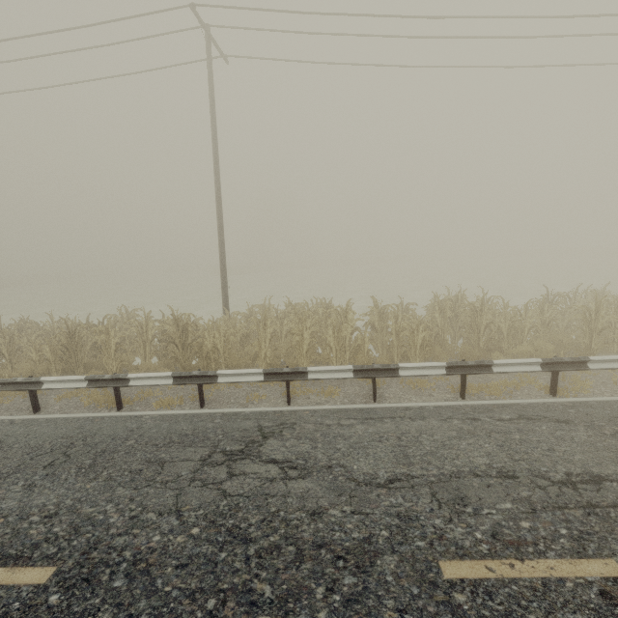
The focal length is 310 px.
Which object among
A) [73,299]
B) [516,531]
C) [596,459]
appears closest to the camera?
[516,531]

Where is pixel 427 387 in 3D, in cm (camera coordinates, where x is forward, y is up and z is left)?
(780, -199, -299)

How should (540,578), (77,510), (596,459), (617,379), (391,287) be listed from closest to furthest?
(540,578) < (77,510) < (596,459) < (617,379) < (391,287)

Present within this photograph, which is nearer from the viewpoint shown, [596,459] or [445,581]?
[445,581]

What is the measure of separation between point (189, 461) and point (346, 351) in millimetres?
5466

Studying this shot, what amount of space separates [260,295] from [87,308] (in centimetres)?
1584

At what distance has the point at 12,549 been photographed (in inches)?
142

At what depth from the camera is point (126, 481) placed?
15.2 feet

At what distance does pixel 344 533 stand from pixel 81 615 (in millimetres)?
2651

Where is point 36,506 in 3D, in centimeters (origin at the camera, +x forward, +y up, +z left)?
(423, -271, 374)

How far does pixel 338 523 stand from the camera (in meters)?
3.73

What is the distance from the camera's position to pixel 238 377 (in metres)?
6.92

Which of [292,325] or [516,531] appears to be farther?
[292,325]

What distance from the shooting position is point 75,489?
4531 mm

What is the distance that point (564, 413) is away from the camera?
5984 millimetres

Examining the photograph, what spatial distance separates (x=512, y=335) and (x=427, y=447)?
6426 millimetres

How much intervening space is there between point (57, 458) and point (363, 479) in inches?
204

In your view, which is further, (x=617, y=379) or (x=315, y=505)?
(x=617, y=379)

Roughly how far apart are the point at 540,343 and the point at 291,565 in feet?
30.0

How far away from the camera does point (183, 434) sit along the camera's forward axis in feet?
19.4
